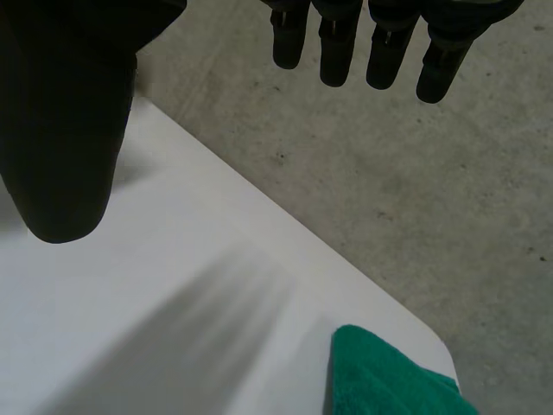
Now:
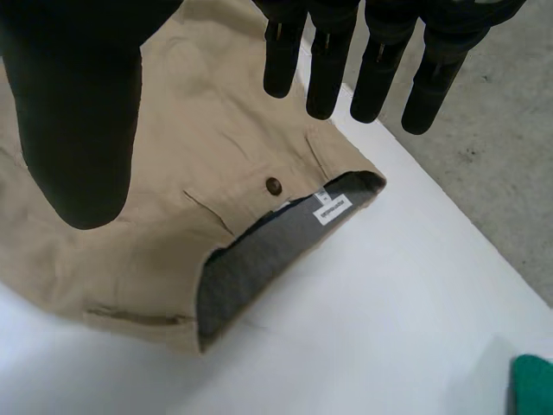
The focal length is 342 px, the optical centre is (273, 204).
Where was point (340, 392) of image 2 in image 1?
out of view
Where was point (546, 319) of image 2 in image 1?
[366, 289]
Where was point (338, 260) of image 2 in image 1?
[130, 286]
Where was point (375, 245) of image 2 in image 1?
[182, 260]
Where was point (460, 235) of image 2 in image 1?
[284, 233]
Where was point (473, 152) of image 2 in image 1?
[281, 155]
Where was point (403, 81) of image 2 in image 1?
[209, 98]
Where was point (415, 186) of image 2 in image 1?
[235, 195]
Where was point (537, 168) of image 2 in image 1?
[332, 161]
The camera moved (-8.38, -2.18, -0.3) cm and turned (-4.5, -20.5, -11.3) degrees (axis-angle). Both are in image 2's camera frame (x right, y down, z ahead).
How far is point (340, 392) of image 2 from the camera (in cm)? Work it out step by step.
Match in image 1: out of view, so can't triangulate
Depth ≈ 24.0 cm
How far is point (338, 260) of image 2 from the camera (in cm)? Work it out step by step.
Match in image 1: (130, 286)
Lens distortion: small
Corrected for the turn = (130, 286) rotated by (4.5, 20.5, 11.3) degrees = (251, 237)
Disparity in x = 251 − 338 = -87 px
Pixels from centre = 251 − 273 = -22 px
Depth = (focal length × move right − pixels from centre × move ahead) ÷ disparity = (342 × (-8.38) − (-22) × (-0.3)) ÷ (-87) = (-2865.96 − 6.6) ÷ (-87) = -2872.56 ÷ (-87) = 33.0 cm
